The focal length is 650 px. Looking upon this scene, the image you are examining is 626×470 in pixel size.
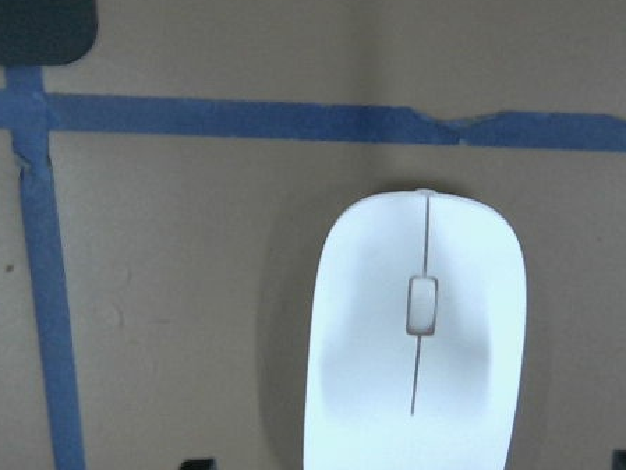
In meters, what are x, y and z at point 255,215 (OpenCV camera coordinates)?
(-0.016, -0.006, 0.186)

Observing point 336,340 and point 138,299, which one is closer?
point 336,340

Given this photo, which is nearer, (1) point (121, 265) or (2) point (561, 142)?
(2) point (561, 142)

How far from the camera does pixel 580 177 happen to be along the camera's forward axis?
17.5 cm

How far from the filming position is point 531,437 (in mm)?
203

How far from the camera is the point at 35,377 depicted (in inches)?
8.20

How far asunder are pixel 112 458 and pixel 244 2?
14.9 cm

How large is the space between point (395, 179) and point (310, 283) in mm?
40

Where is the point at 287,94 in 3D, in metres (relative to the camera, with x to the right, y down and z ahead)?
(-0.007, -0.038, 0.174)

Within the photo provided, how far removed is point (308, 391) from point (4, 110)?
0.365 ft

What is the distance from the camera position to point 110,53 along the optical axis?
6.85 inches

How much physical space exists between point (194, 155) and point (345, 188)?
42 millimetres

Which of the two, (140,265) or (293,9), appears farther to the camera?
(140,265)

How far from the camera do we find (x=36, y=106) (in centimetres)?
18.0

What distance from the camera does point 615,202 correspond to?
17.6 cm

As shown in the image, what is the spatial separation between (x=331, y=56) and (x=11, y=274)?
0.113 meters

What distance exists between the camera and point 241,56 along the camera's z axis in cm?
17.2

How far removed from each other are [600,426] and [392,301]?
0.088 metres

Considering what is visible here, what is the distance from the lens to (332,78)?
17.2 cm

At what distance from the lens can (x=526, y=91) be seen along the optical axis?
6.64 inches

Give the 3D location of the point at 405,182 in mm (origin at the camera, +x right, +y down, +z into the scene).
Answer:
(26, -15, 179)
